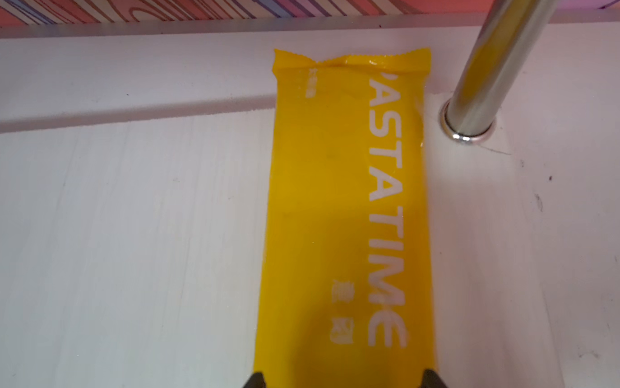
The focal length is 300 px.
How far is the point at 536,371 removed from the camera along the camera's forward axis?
4.83 inches

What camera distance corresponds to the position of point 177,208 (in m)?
0.18

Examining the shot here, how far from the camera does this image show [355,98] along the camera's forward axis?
0.16m

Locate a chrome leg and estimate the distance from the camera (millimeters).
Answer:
[498, 38], 126 millimeters

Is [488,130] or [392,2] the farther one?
[392,2]

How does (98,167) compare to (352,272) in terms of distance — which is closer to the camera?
(352,272)

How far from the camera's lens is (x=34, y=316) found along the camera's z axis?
17.3 centimetres

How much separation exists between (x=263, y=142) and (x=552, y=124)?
0.23m

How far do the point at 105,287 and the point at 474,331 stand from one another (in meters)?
0.19

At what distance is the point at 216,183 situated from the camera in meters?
0.19

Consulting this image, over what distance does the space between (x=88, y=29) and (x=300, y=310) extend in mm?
419

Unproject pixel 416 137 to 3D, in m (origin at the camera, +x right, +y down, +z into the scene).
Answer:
(0.056, -0.027, 0.154)

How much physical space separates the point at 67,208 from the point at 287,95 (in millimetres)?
146

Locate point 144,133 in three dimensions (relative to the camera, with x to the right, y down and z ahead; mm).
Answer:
(-104, -35, 208)

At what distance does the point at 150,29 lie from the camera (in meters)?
0.38

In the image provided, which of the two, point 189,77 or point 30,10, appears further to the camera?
point 30,10

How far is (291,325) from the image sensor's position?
0.13 metres

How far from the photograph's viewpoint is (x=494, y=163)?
161mm
